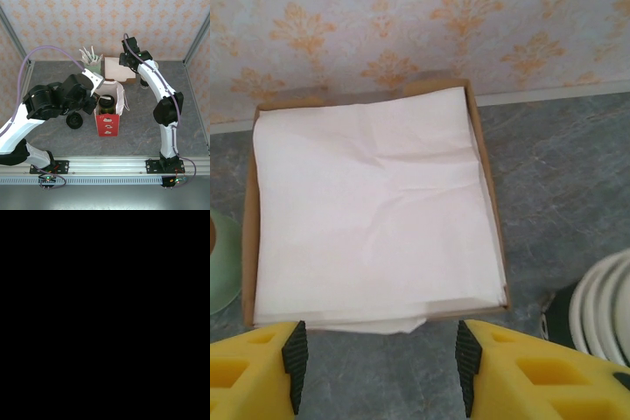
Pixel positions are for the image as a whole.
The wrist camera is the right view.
Please say distance from gripper finger tip until the shallow brown cardboard box at (248, 262).
=> 223 mm
